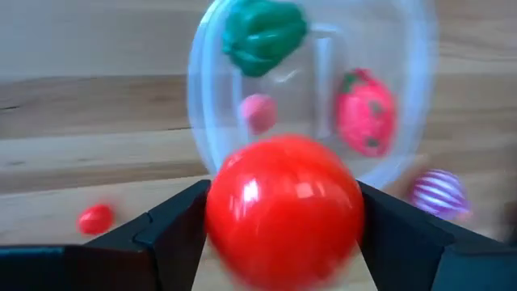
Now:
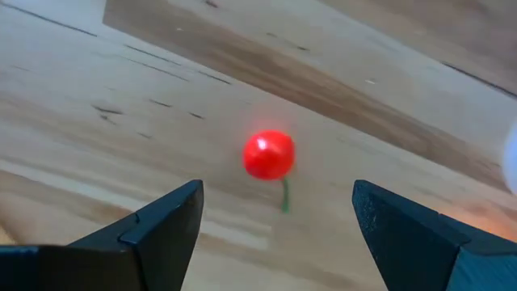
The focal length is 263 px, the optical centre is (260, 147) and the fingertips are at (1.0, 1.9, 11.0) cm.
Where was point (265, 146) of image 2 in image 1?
[91, 217]
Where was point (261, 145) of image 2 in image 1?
[86, 216]
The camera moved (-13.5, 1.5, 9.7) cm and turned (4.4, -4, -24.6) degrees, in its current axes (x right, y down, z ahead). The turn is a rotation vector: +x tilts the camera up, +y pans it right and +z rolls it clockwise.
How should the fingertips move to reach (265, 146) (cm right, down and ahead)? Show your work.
In image 1: (91, 217)
Lens distortion: small
Corrected for the turn = (91, 217) rotated by (-4.4, 4, 24.6) degrees = (96, 164)
Disparity in x = 96 − 265 = -169 px
Pixels from centre = 96 − 260 = -164 px
Depth = (focal length × move right − pixels from centre × move ahead) ÷ disparity = (263 × (-13.5) − (-164) × 9.7) ÷ (-169) = (-3550.5 − (-1590.8)) ÷ (-169) = -1959.7 ÷ (-169) = 11.6 cm
Right of the camera = (x − centre x) × depth ÷ focal length = (265 − 260) × 11.6 ÷ 263 = 0.2 cm
Down from the camera = (y − centre y) × depth ÷ focal length = (146 − 147) × 11.6 ÷ 263 = 0.0 cm
From the fingertips = (right, down, depth) − fingertips = (0.2, 0.0, 11.6) − (1.0, 1.9, 11.0) = (-0.8, -1.9, 0.6) cm
If I closed now, would that point be between the fingertips? maybe
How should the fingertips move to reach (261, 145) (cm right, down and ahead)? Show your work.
In image 1: (86, 216)
Lens distortion: small
Corrected for the turn = (86, 216) rotated by (-4.4, 4, 24.6) degrees = (93, 161)
Disparity in x = 93 − 261 = -168 px
Pixels from centre = 93 − 260 = -167 px
Depth = (focal length × move right − pixels from centre × move ahead) ÷ disparity = (263 × (-13.5) − (-167) × 9.7) ÷ (-168) = (-3550.5 − (-1619.9)) ÷ (-168) = -1930.6 ÷ (-168) = 11.5 cm
Right of the camera = (x − centre x) × depth ÷ focal length = (261 − 260) × 11.5 ÷ 263 = 0.0 cm
Down from the camera = (y − centre y) × depth ÷ focal length = (145 − 147) × 11.5 ÷ 263 = -0.1 cm
From the fingertips = (right, down, depth) − fingertips = (0.0, -0.1, 11.5) − (1.0, 1.9, 11.0) = (-1.0, -2.0, 0.5) cm
If I closed now, would that point be between the fingertips? maybe
